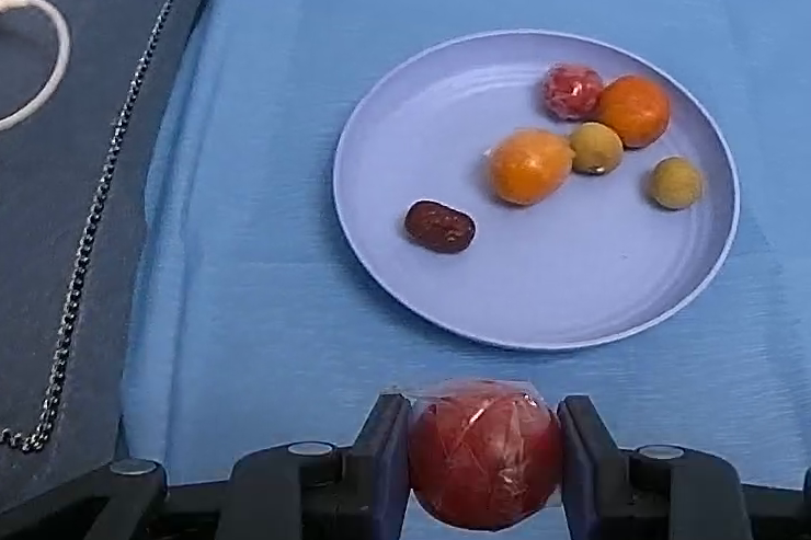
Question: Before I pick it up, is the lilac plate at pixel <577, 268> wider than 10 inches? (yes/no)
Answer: No.

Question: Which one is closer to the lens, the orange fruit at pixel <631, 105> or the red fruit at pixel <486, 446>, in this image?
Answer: The red fruit.

